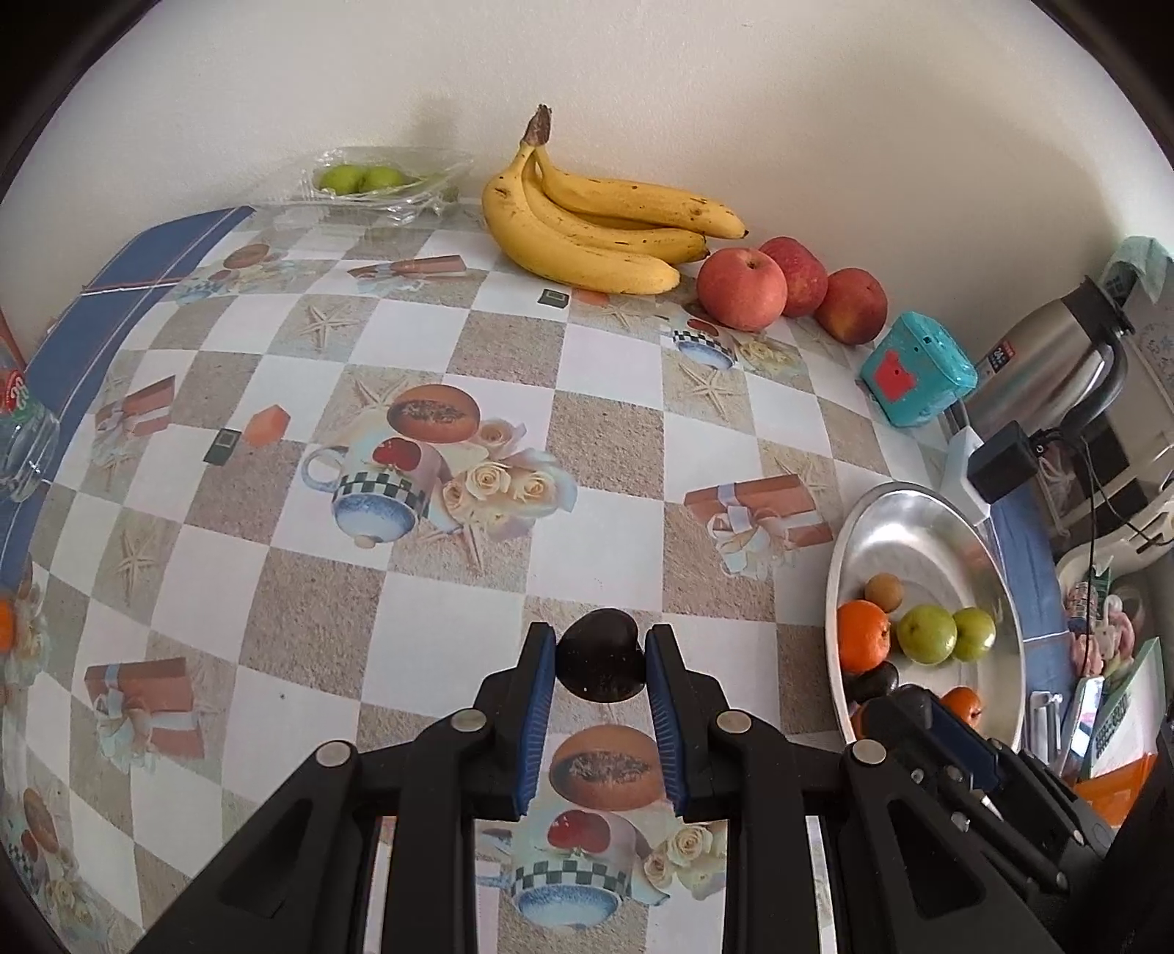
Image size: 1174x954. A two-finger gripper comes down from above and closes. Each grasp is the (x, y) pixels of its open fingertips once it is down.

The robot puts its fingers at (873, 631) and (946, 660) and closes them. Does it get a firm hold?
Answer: Yes

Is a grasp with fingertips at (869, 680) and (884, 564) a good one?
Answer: No

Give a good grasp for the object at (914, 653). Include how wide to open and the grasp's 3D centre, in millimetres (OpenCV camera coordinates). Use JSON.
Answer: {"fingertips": [[909, 682], [916, 603]], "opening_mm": 56, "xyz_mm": [206, 80, 230]}

